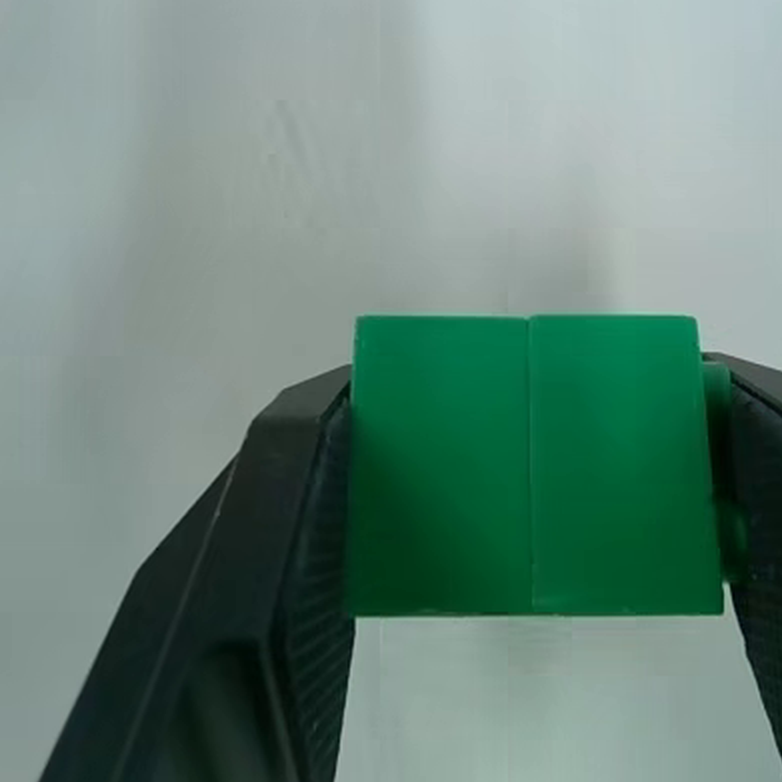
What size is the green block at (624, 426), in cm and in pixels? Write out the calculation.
Actual span ≈ 3.1 cm
Edge pixels: (623, 317), (628, 613)
Span in the image = √((628 - 623)² + (613 - 317)²) = 296 px
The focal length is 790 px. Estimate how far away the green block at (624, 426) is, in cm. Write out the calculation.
Depth = focal length × actual span / span in the image = 790 × 3.1 / 296 = 8.3 cm
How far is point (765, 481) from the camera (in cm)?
7.6
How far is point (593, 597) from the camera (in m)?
0.077
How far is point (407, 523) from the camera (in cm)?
8.0
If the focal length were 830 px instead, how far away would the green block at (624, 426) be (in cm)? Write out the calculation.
Depth = focal length × actual span / span in the image = 830 × 3.1 / 296 = 8.7 cm
